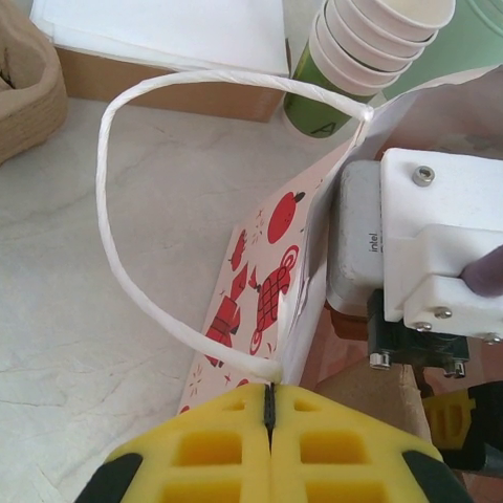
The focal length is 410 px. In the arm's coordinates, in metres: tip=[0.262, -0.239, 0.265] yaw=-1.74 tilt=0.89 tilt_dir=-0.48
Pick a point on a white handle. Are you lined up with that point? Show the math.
White handle: at (266, 369)
Where the gripper would land if lowered straight down: (150, 413)
Error right in the picture ≈ 0.002 m
Error up in the picture ≈ 0.010 m
Picture right, in the arm's axes = (cos(yaw), sin(yaw)) = (cos(-1.74), sin(-1.74)) = (-0.168, -0.986)
Picture up, in the arm's axes = (-sin(yaw), cos(yaw)) = (0.986, -0.168)
Move = error right × picture right + error up × picture up = 0.002 × (-0.168, -0.986) + 0.010 × (0.986, -0.168) = (0.010, -0.004) m
Target = tip + move = (0.262, -0.239) + (0.010, -0.004) = (0.272, -0.243) m
Distance to move = √(0.010² + (-0.004)²) = 0.011 m
Lined up (within 0.02 m)? 0.011 < 0.02, so yes
